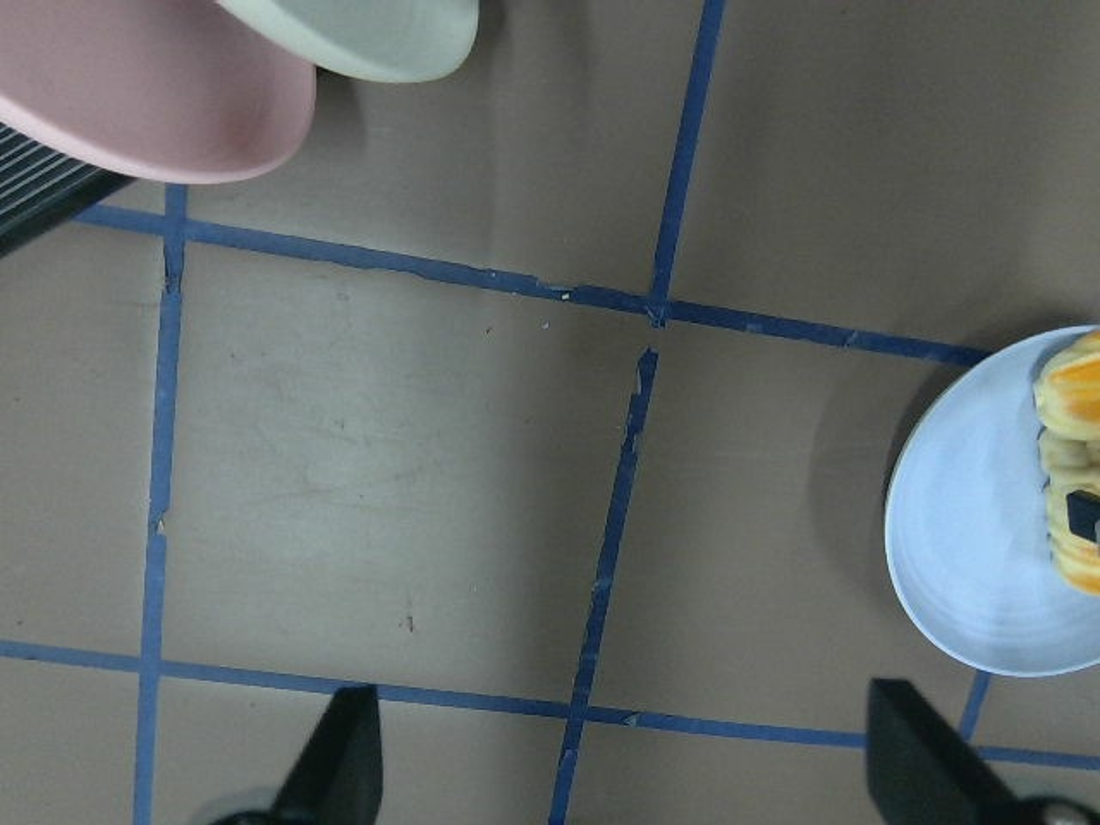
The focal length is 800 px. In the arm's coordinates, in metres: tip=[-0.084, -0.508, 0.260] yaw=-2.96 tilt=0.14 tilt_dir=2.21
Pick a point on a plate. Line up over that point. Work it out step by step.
Plate: at (980, 585)
Spot straight below the gripper: (545, 408)
Error right in the picture ≈ 0.249 m
Error up in the picture ≈ -0.111 m
Picture right, in the arm's axes = (cos(yaw), sin(yaw)) = (cos(-2.96), sin(-2.96)) = (-0.984, -0.181)
Picture up, in the arm's axes = (-sin(yaw), cos(yaw)) = (0.181, -0.984)
Move = error right * picture right + error up * picture up = 0.249 * (-0.984, -0.181) + (-0.111) * (0.181, -0.984) = (-0.265, 0.064) m
New position = tip + move = (-0.084, -0.508) + (-0.265, 0.064) = (-0.349, -0.444) m
Distance to move = sqrt((-0.265)^2 + 0.064^2) = 0.273 m
Lined up already (within 0.02 m)? 0.273 >= 0.02, so no
